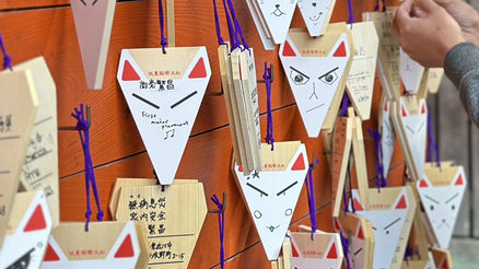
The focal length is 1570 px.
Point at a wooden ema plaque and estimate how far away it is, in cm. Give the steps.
Position in the image: (43, 138)
Edges: (38, 57), (54, 221)
Size in the image = √((54 - 38)² + (221 - 57)²) = 165 px
True size ≈ 14.9 cm
Depth = focal length · true size / size in the image = 1570 · 14.9 / 165 = 141.8 cm
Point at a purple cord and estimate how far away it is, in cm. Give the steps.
Position in the image: (88, 164)
Edges: (80, 104), (89, 230)
Size in the image = √((89 - 80)² + (230 - 104)²) = 126 px
True size ≈ 12.1 cm
Depth = focal length · true size / size in the image = 1570 · 12.1 / 126 = 150.8 cm
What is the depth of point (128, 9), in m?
1.569
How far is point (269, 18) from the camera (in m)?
1.697
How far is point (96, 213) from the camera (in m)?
1.530
